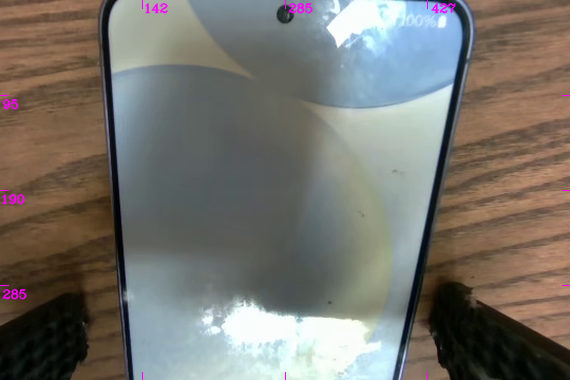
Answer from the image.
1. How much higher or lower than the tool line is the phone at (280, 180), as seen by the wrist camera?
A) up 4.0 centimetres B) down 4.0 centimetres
A)
